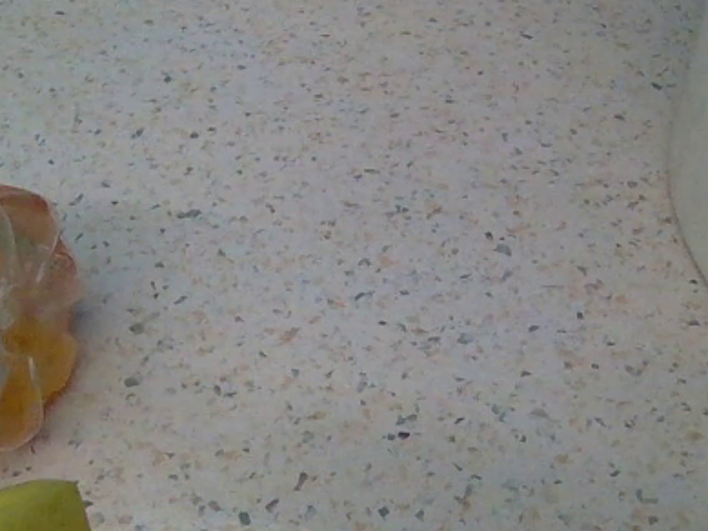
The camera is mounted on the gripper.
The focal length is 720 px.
I'm trying to tell which is farther from the camera, pixel x=559, y=239 or pixel x=423, y=462. Answer: pixel x=559, y=239
Which object lies further away from the lens, pixel x=226, y=13 or pixel x=357, y=455? Answer: pixel x=226, y=13
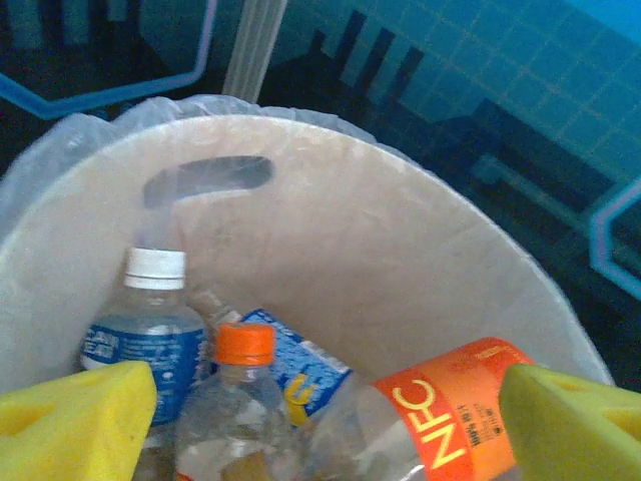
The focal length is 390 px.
I'm trying to tell which is farther from the camera, pixel x=586, y=113 or pixel x=173, y=290. Answer: pixel x=586, y=113
Which object lies further away from the lens, pixel x=172, y=257 or pixel x=479, y=197? Answer: pixel x=479, y=197
